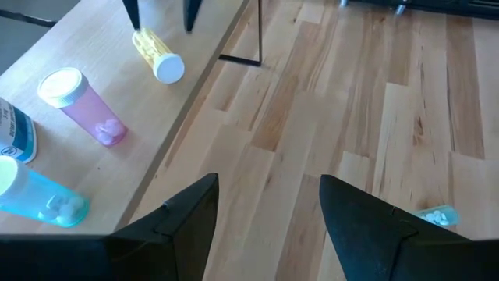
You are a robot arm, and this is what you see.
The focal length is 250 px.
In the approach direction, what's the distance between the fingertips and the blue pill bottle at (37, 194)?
0.9 inches

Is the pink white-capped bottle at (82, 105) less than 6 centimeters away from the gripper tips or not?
No

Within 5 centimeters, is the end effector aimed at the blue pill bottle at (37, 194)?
No

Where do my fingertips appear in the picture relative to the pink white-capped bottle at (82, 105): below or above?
Below

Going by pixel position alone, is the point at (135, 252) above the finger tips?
No

